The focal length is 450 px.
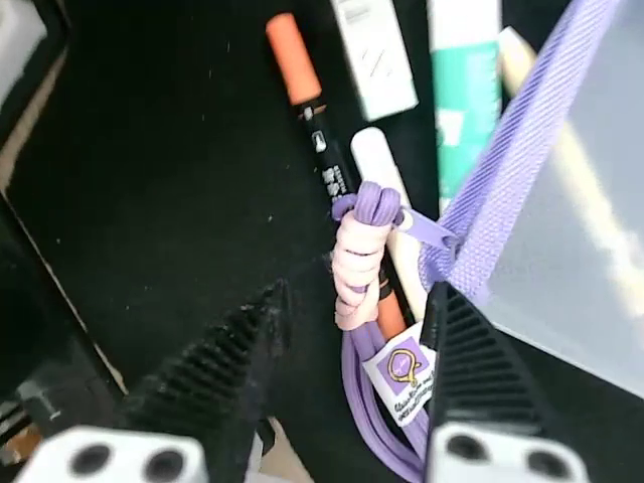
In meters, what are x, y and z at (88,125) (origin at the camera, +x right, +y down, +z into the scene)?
(-0.080, -0.039, 0.151)

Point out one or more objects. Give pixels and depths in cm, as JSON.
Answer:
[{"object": "white eraser box", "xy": [374, 51], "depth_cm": 13.5}, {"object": "white pen", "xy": [377, 162], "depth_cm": 15.0}, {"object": "orange-capped pen", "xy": [303, 85], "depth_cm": 14.0}]

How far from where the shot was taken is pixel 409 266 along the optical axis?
0.507 feet

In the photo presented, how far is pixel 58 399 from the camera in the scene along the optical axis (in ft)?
0.583

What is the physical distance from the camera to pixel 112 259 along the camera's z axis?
0.541ft

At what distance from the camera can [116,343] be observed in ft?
0.574

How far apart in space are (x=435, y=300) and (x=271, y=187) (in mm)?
72

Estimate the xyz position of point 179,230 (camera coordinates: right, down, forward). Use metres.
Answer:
(-0.053, -0.004, 0.162)

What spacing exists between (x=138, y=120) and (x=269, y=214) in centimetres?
5.3

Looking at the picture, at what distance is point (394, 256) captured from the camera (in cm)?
15.5

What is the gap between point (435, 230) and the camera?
0.141 m

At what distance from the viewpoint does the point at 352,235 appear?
0.452 ft

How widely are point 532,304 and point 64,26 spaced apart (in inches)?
7.34

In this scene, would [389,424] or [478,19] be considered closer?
[478,19]

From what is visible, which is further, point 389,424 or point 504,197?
point 389,424

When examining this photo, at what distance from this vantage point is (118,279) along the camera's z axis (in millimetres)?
167

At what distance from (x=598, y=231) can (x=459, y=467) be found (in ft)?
0.419
